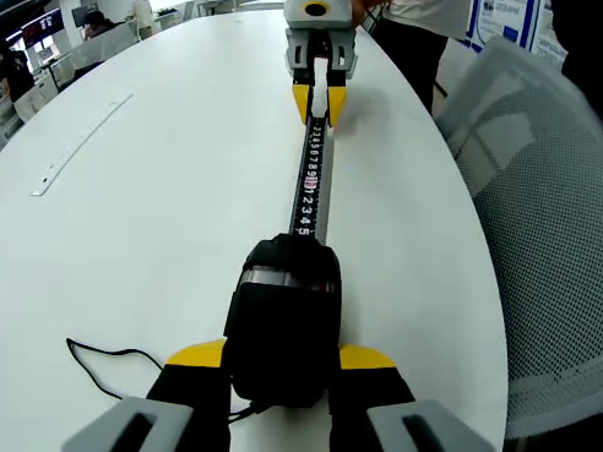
Question: How far away from the viewer does pixel (106, 322) sit?
Answer: 153 mm

Question: From this vantage point, how far off is pixel (374, 126)?
Answer: 318 mm

Question: Pixel (96, 211) nearer to the lens than pixel (298, 48)? (Y/N)
Answer: Y

